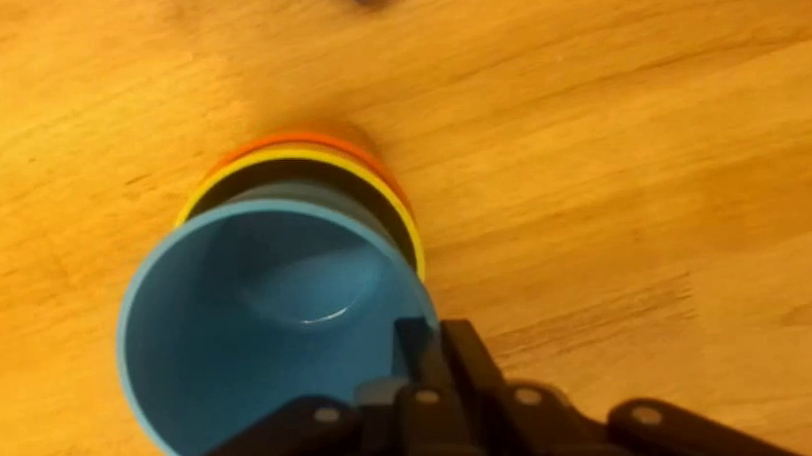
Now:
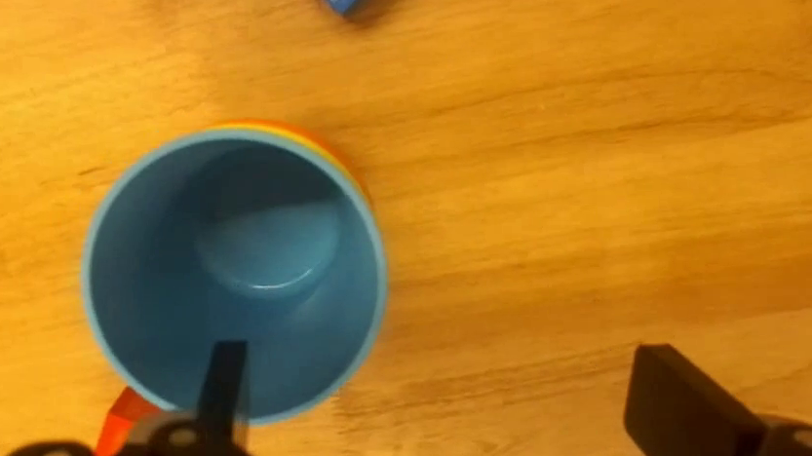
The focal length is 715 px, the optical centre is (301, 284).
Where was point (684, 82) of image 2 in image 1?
[697, 15]
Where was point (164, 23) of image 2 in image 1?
[188, 31]
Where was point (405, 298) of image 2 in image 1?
[448, 261]
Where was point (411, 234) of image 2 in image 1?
[447, 199]
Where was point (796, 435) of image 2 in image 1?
on the gripper
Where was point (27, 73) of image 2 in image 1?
[68, 96]
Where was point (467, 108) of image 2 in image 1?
[486, 70]
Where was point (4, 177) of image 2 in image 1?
[57, 197]
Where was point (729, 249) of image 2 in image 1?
[763, 173]
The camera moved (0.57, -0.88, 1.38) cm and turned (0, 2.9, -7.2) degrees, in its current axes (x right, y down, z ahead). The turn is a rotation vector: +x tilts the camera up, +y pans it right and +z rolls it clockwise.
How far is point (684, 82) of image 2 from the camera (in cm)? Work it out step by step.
Match in image 1: (697, 15)
Lens distortion: small
Without the rotation = (697, 15) rotated by (0, -2.9, 7.2) degrees = (680, 70)
Disparity in y = 70 - 82 = -12 px
Pixels from centre = 70 - 284 = -214 px
Depth = (focal length * move down - pixels from centre * move ahead) / disparity = (715 * (-0.88) - (-214) * 1.38) / (-12) = (-629.2 - (-295.32)) / (-12) = -333.88 / (-12) = 27.8 cm
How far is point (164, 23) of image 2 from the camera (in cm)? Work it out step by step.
Match in image 1: (188, 31)
Lens distortion: small
Without the rotation = (188, 31) rotated by (0, -2.9, 7.2) degrees = (184, 14)
Disparity in x = 184 - 164 = 20 px
Pixels from centre = 184 - 301 = -117 px
Depth = (focal length * move right - pixels from centre * move ahead) / disparity = (715 * 0.57 - (-117) * 1.38) / 20 = (407.55 - (-161.46)) / 20 = 569.01 / 20 = 28.5 cm
